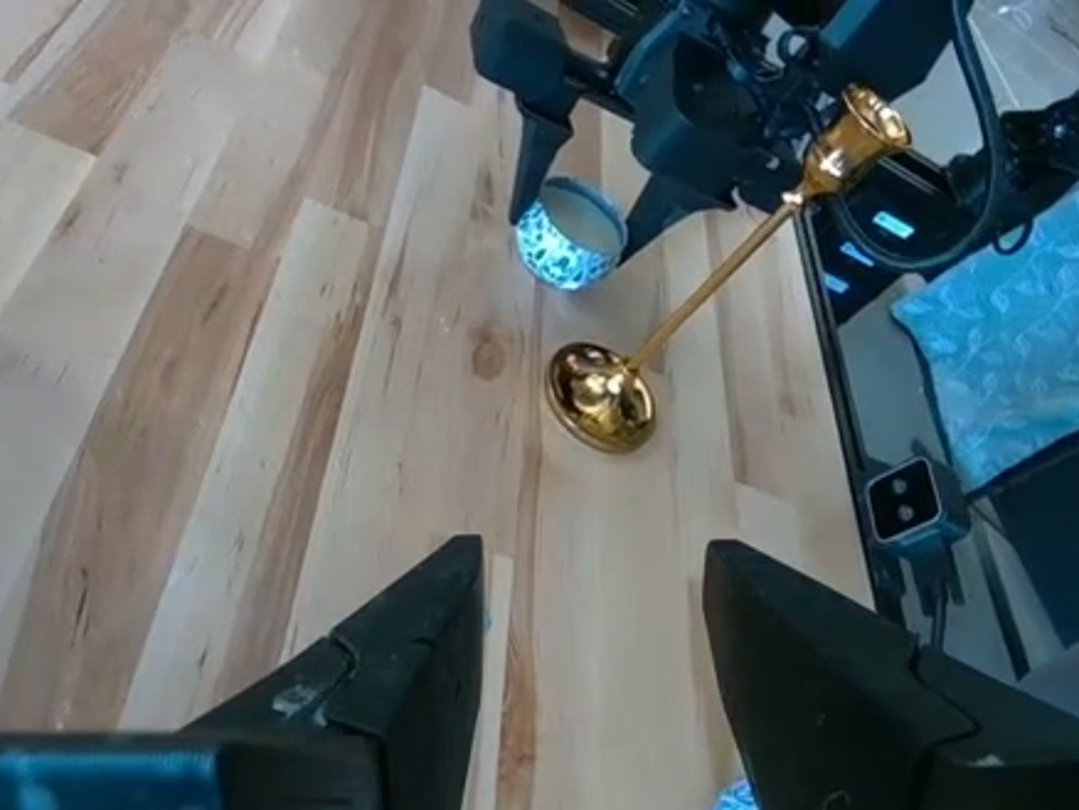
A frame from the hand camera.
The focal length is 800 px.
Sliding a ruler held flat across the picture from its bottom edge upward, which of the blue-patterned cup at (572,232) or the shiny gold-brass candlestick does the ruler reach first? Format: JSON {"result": "the shiny gold-brass candlestick"}
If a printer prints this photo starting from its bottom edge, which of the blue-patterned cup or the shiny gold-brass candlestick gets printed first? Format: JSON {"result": "the shiny gold-brass candlestick"}
